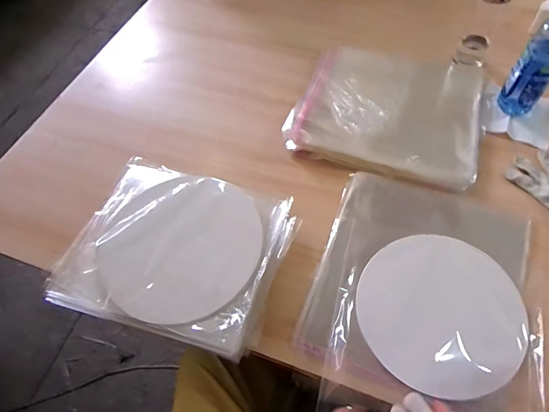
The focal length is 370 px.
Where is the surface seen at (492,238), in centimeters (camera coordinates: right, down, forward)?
(36.1, 5.3, 60.2)

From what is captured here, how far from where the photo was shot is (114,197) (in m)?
0.625

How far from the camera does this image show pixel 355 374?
1.664ft

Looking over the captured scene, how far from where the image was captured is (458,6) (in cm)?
93.5

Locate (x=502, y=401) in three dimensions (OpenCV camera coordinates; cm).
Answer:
(30.3, 26.0, 48.2)

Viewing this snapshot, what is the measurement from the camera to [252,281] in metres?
0.531

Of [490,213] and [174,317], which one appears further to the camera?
[490,213]

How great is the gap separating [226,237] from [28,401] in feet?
3.829

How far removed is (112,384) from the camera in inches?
48.87

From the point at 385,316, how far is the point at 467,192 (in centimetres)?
28.3

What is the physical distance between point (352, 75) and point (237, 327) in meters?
0.576

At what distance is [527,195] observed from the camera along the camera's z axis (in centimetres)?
62.5

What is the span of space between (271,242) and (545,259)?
43.4 cm

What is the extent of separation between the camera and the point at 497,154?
67.2cm

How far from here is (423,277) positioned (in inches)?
21.99

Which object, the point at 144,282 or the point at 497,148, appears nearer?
the point at 144,282

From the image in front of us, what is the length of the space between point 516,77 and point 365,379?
1.968ft

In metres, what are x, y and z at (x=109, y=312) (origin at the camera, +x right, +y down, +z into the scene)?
(-0.227, 0.146, 0.524)

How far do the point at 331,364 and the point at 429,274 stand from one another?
0.659 ft

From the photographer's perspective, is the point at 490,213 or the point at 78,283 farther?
the point at 490,213

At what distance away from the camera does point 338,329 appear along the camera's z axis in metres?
0.538

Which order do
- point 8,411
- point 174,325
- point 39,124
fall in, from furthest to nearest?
point 8,411, point 39,124, point 174,325

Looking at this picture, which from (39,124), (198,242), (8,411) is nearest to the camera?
(198,242)
